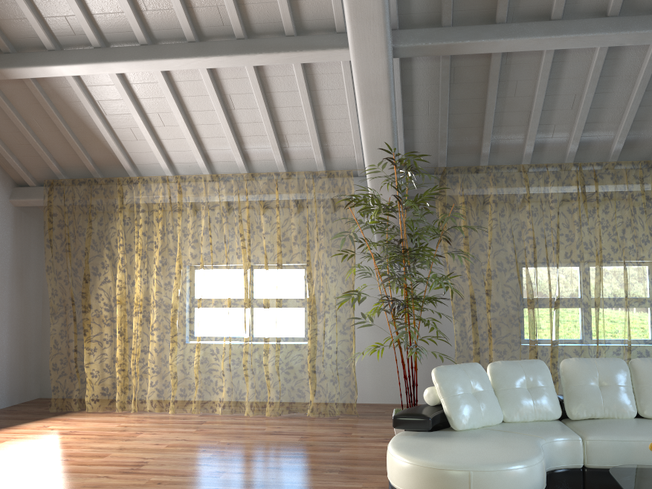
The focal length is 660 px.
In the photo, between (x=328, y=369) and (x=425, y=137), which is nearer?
(x=425, y=137)

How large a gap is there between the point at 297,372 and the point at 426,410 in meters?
10.1

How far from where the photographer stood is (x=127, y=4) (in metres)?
5.32

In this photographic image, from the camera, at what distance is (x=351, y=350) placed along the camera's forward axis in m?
12.5

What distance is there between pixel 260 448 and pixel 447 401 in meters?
1.87

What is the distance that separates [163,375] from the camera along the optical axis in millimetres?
15583

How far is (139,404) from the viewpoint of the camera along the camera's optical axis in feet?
51.3

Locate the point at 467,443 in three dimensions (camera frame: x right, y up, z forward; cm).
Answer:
(84, -119, 393)

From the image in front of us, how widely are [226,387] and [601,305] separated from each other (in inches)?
312

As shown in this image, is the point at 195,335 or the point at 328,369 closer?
the point at 328,369

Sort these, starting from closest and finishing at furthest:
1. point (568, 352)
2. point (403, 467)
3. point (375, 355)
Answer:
point (403, 467)
point (375, 355)
point (568, 352)

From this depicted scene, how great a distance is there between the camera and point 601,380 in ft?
15.2

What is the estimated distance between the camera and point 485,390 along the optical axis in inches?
176

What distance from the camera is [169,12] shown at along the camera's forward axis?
5443 mm

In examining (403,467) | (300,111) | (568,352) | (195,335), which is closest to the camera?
(403,467)

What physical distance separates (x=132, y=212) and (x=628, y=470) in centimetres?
1465

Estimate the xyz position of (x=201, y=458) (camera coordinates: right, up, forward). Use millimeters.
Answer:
(-975, -1668, 5158)

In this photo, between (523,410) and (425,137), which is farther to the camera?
(425,137)

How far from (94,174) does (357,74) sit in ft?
12.1

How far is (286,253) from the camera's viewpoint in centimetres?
1468

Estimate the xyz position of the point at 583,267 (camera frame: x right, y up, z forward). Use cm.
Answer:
(438, -39, 1120)

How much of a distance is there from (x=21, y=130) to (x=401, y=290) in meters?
4.22

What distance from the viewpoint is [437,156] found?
6869 mm
